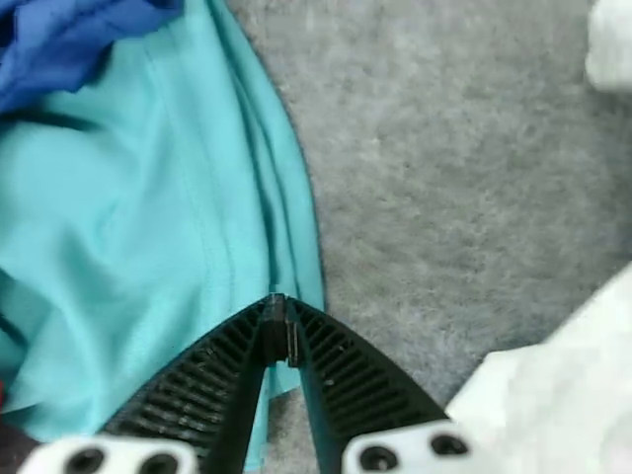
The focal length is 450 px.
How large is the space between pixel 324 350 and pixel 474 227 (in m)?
0.063

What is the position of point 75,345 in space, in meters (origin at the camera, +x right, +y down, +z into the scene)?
(-0.066, 0.032, 0.129)

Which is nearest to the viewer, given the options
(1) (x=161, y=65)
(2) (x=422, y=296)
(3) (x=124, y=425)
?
(3) (x=124, y=425)

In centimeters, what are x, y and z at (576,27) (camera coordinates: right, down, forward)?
(7.5, -5.7, 12.4)

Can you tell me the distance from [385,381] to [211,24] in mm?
97

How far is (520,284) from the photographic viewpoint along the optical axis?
0.450 feet

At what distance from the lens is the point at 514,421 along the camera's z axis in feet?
0.439

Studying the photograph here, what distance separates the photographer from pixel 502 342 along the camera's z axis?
141 mm

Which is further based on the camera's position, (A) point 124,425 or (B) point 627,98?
(B) point 627,98

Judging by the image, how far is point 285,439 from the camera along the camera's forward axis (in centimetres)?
15.0

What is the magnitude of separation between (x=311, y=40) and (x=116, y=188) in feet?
0.226

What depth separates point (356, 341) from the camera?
0.104 m

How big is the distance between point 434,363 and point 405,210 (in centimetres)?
5.0

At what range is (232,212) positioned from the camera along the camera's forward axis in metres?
0.126

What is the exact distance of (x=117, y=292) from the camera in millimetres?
129

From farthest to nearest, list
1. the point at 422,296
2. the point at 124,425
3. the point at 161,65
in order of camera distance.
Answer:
the point at 422,296
the point at 161,65
the point at 124,425

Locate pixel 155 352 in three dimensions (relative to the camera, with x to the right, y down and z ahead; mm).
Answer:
(-43, 34, 129)

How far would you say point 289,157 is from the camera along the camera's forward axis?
0.130m

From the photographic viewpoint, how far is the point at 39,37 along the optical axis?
10.3 cm

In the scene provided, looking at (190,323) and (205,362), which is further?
(190,323)

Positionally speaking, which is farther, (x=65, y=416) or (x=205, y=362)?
(x=65, y=416)

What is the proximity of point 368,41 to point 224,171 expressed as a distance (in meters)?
0.054

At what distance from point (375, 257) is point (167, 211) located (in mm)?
63
